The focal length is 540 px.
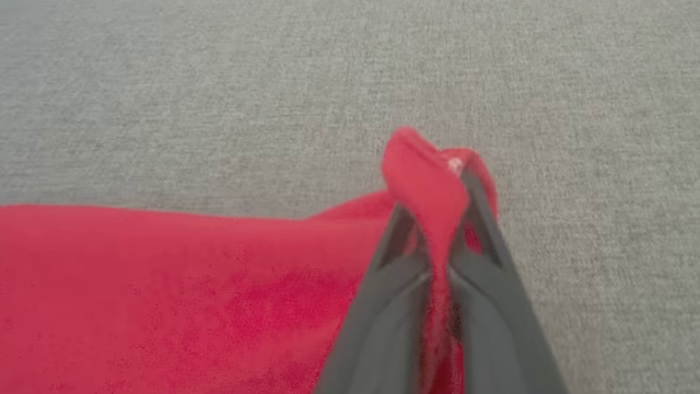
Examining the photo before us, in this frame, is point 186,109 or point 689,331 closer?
point 689,331

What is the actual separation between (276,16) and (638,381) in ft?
0.596

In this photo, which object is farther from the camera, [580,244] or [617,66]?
[617,66]

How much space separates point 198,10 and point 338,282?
150 millimetres

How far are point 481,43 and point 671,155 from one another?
7.8cm

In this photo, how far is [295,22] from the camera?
21.3 centimetres

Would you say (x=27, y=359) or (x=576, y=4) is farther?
(x=576, y=4)

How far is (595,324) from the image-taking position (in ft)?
0.378

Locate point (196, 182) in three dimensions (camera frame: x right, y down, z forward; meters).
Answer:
(-0.043, -0.004, 0.167)

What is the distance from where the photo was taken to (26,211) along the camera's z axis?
0.554 feet

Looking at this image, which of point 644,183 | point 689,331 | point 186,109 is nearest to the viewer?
point 689,331

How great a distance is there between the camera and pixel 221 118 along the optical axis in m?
0.183

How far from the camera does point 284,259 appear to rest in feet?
0.455

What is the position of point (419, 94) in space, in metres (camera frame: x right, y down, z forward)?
(0.023, -0.033, 0.173)

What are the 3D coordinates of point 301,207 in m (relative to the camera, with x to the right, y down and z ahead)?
(-0.013, 0.003, 0.153)

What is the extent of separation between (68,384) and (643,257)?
14.0cm

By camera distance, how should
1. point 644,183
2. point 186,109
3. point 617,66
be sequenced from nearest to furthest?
1. point 644,183
2. point 617,66
3. point 186,109

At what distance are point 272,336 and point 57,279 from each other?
60 millimetres

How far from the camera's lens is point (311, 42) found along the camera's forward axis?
0.202 metres

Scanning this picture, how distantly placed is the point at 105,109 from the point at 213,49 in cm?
4.2

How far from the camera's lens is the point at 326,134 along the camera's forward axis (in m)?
0.169

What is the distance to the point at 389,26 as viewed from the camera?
20.1 cm

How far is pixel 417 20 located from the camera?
0.658 ft
